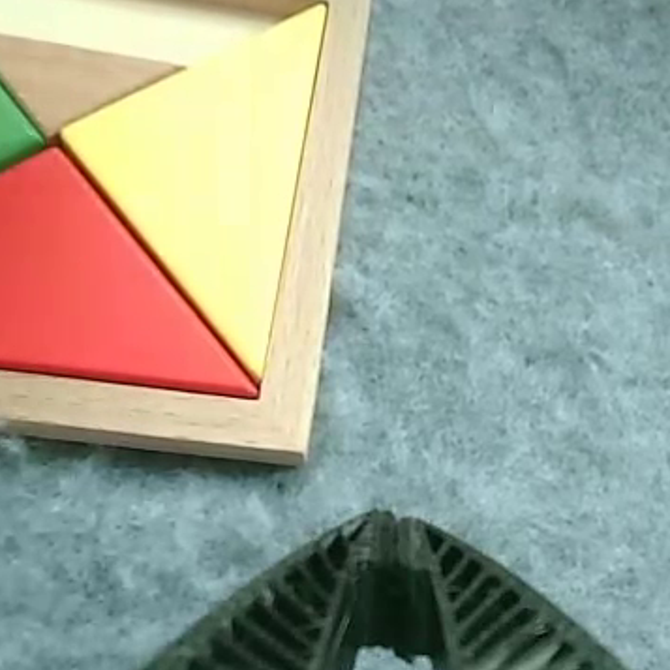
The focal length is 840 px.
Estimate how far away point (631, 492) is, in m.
0.175
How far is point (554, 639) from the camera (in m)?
0.098
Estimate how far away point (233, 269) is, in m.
0.169
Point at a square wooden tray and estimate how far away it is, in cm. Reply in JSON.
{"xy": [164, 0], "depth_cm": 20.0}
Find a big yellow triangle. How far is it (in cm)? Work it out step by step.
Location: (197, 154)
Edges: (74, 154), (294, 193)
Apparent size = √((294 − 74)² + (193 − 154)²) = 223 px
Actual size ≈ 4.4 cm
Distance from the camera = focal length × actual size / apparent size = 840 × 4.4 / 223 = 16.6 cm
